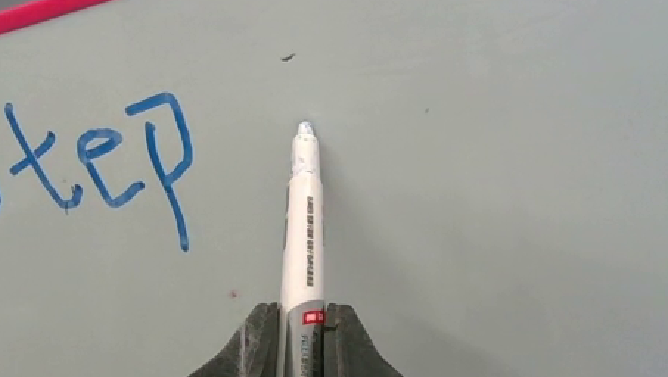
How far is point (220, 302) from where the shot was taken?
0.728 feet

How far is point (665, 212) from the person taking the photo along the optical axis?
0.190 m

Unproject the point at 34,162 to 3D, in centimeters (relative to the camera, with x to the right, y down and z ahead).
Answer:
(-9.9, -0.8, 21.2)

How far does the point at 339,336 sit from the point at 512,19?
107 mm

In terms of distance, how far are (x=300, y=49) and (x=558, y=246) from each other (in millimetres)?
99

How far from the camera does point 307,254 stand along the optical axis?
5.78 inches

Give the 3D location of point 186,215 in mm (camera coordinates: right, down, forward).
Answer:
(-49, 9, 212)

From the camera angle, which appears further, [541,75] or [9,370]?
[9,370]

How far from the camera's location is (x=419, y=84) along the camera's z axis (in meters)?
0.188

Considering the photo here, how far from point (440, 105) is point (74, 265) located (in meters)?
0.138

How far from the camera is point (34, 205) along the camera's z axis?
218 millimetres

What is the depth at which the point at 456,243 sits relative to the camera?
20.2 centimetres

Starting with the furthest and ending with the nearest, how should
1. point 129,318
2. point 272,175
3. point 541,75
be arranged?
point 129,318 > point 272,175 > point 541,75

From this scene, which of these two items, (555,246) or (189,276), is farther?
(189,276)

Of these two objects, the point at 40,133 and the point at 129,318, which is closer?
the point at 40,133

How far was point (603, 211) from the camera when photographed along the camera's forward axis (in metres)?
0.193

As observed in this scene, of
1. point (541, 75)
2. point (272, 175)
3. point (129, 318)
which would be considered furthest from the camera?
point (129, 318)

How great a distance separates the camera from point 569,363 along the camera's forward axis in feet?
0.696

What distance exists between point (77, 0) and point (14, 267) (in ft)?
0.325

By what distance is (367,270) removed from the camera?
0.689ft

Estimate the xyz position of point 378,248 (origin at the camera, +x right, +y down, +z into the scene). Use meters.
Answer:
(0.014, 0.020, 0.207)

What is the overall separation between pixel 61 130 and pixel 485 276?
0.145 m

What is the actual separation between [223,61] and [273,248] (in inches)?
2.43
